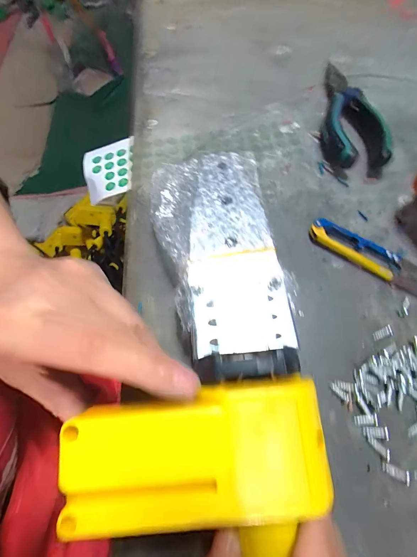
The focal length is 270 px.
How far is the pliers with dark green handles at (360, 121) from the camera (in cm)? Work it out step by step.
Opposite edges: (333, 64), (333, 169)
Real span ≈ 10.1 cm
Apparent span = 169 − 64 = 105 px
Distance = focal length × real span ÷ apparent span = 270 × 10.1 ÷ 105 = 26.0 cm
